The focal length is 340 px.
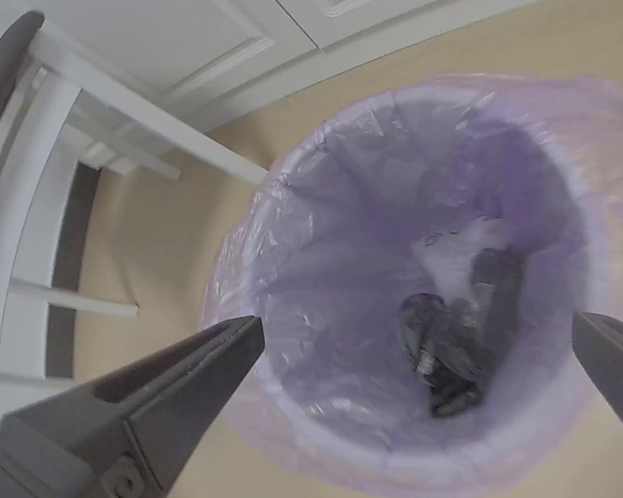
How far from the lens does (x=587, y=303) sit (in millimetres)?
123

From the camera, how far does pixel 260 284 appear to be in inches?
9.86

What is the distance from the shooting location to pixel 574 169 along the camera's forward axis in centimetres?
12.8

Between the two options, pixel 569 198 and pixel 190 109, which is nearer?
pixel 569 198

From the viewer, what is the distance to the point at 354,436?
0.187m

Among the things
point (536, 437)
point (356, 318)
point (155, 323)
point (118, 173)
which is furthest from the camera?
point (118, 173)

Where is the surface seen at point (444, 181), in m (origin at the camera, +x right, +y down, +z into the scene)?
(0.097, -0.048, 0.231)

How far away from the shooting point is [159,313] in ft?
2.436

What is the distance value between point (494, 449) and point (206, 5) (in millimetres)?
575

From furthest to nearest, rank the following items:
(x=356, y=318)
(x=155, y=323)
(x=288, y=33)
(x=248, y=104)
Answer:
(x=155, y=323) > (x=248, y=104) > (x=288, y=33) > (x=356, y=318)

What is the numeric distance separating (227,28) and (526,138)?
19.30 inches

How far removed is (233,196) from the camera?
66.6 cm

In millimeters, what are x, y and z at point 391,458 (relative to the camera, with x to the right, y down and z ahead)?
(34, 111, 166)

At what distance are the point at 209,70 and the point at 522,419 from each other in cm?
64.4

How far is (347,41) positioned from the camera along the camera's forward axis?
0.483 meters

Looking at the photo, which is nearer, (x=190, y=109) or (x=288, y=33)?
(x=288, y=33)

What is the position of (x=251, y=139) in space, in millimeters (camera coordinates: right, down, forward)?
(-128, -215, 673)

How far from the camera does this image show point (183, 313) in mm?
692

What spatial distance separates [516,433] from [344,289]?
177 mm

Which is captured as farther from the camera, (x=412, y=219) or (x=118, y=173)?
(x=118, y=173)

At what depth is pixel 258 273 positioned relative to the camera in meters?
0.251

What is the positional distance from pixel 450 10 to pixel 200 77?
1.513ft

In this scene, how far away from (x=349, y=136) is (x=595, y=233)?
0.163m
